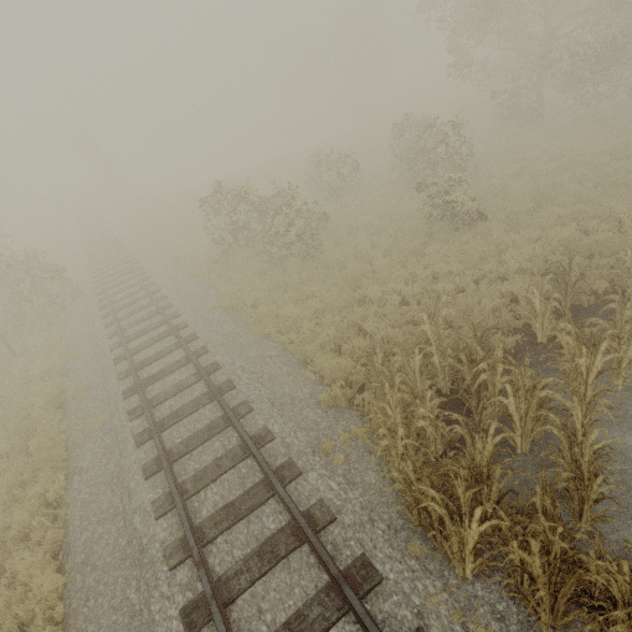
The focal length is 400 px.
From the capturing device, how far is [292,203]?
17011mm

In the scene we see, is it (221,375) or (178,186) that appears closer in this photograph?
(221,375)

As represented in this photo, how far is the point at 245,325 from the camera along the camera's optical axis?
40.1 ft

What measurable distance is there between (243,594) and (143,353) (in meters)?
8.09

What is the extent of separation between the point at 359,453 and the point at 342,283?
6737 millimetres

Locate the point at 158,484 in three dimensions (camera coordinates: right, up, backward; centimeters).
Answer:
(-306, -322, -771)

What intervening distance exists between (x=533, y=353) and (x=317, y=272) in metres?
7.27

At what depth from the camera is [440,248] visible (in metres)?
13.7

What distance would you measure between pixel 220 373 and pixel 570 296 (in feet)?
28.3

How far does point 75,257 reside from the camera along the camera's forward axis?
83.8 feet

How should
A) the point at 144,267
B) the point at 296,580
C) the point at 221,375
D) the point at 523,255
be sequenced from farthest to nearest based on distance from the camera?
1. the point at 144,267
2. the point at 523,255
3. the point at 221,375
4. the point at 296,580

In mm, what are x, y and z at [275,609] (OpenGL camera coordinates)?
(-566, -3837, -5526)

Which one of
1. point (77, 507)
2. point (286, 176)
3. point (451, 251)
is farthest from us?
point (286, 176)

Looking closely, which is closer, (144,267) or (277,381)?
(277,381)

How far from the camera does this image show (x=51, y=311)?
17.1 metres

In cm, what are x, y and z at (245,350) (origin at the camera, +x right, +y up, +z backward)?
(-199, -93, -1100)

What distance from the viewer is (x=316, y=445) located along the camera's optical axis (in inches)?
305

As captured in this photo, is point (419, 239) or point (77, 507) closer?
point (77, 507)

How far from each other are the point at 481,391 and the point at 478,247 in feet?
21.3

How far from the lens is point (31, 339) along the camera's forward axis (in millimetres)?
15364
